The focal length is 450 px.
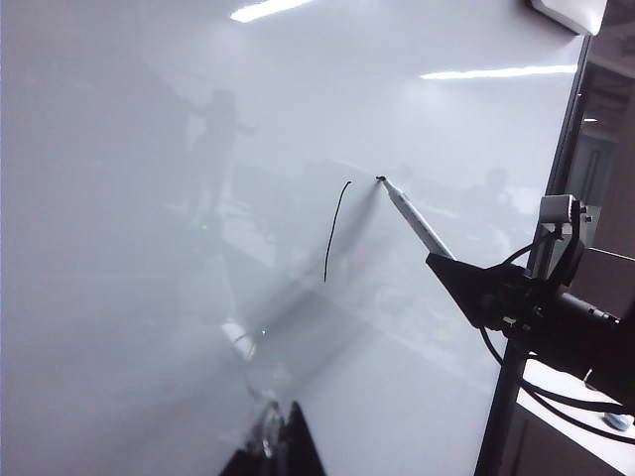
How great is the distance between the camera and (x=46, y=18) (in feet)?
0.89

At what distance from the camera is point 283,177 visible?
39.0cm

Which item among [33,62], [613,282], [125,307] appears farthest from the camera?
[613,282]

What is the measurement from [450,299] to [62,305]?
16.31 inches

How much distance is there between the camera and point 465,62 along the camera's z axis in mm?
478

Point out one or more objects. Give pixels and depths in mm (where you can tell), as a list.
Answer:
- black frame post (561, 178): 610 mm
- pen (417, 223)

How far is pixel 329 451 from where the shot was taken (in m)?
0.51

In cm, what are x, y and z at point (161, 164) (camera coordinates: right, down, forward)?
(-12.0, -5.5, 33.0)

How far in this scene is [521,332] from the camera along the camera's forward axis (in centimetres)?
34.8

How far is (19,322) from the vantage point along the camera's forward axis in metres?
0.31

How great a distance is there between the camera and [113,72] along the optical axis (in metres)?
0.30

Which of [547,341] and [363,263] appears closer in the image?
[547,341]

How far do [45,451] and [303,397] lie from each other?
22.6cm

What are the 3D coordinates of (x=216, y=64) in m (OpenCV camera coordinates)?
(-0.081, -0.129, 0.335)

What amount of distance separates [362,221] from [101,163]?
9.48 inches

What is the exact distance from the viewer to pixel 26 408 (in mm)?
324

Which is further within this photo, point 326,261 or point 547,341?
point 326,261

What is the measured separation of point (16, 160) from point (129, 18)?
0.12 metres
